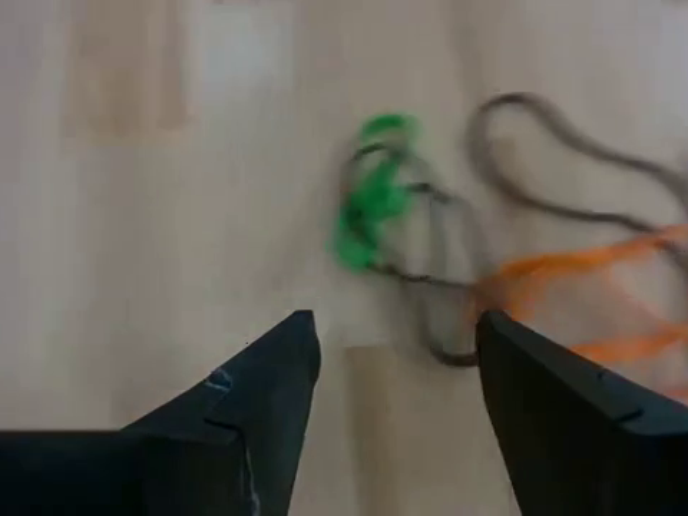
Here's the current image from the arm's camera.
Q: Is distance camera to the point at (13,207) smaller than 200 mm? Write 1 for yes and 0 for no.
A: 1
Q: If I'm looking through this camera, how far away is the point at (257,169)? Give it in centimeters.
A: roughly 15.8 cm
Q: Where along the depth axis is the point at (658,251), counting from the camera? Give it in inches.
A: roughly 5.9 in
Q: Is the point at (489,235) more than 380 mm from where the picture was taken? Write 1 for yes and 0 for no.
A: 0
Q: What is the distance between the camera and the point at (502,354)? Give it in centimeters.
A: roughly 8.9 cm
